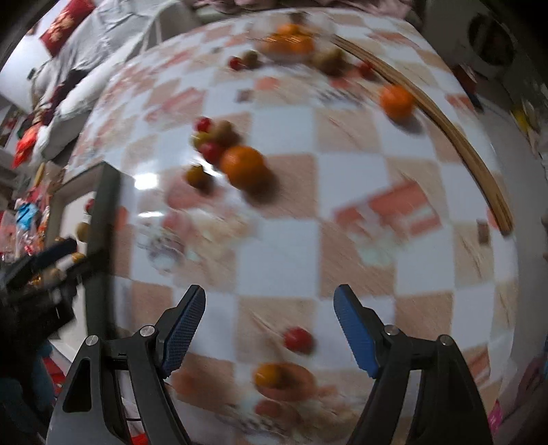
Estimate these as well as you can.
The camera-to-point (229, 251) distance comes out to 0.180 m.
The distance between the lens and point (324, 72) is 0.203 m.
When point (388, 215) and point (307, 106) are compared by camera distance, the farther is point (307, 106).
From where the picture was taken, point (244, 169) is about 0.161 m away.
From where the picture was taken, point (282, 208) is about 0.178 m away.
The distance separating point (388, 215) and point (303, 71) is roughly 0.208 m.
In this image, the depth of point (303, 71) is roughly 0.209 m.
